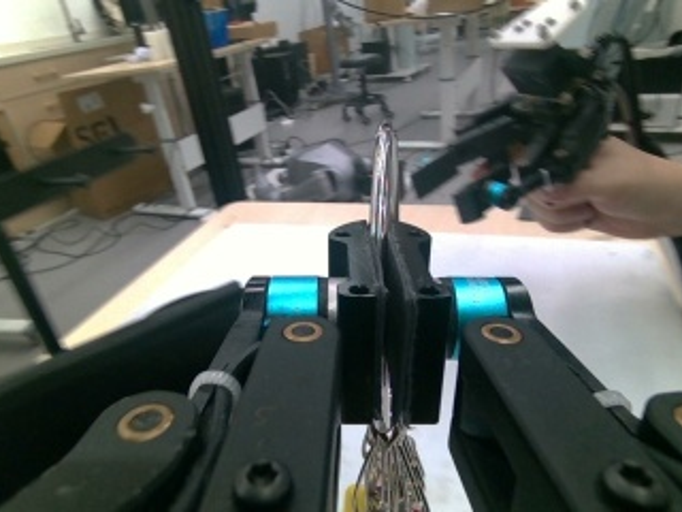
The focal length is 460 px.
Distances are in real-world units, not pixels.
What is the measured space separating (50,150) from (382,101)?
2240 millimetres

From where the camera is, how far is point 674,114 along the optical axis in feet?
7.988

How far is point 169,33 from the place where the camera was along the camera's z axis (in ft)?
3.967

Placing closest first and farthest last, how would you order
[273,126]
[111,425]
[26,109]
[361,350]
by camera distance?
[111,425] < [361,350] < [26,109] < [273,126]

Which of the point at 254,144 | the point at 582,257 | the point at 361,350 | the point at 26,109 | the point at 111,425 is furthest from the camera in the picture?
the point at 254,144

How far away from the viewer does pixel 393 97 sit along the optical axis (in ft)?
12.784

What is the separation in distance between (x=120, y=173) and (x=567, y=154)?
2.513 m

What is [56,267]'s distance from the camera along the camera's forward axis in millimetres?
2000

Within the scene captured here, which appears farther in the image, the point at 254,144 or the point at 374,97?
the point at 374,97

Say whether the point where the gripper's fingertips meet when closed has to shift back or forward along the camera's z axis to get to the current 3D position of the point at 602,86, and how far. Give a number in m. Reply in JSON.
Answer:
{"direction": "forward", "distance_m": 0.191}

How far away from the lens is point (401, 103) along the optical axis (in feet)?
12.155

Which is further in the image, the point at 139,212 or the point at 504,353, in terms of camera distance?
the point at 139,212

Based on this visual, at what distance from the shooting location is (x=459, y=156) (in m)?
0.306

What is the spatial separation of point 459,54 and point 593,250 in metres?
2.399

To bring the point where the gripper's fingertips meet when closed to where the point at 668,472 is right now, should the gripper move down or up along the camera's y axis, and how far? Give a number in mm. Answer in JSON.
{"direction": "down", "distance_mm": 16}

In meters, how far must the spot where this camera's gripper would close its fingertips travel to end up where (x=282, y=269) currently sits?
0.417

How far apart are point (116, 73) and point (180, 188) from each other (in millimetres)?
558

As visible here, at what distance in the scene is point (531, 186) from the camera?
0.941 feet

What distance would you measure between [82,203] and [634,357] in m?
2.702

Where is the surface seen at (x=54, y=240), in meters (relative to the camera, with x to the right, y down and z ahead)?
(-1.424, -0.080, 2.265)

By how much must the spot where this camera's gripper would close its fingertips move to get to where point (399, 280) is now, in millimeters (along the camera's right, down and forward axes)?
(3, -3, -26)

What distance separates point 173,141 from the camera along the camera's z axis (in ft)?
6.880

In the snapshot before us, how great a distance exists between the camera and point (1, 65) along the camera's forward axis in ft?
7.097

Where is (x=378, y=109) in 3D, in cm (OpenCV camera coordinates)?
(28.8, -113.4, 359.5)

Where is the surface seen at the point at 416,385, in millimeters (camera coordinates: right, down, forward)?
(14, 24, 86)

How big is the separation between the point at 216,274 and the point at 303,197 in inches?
58.73

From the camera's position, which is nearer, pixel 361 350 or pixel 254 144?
pixel 361 350
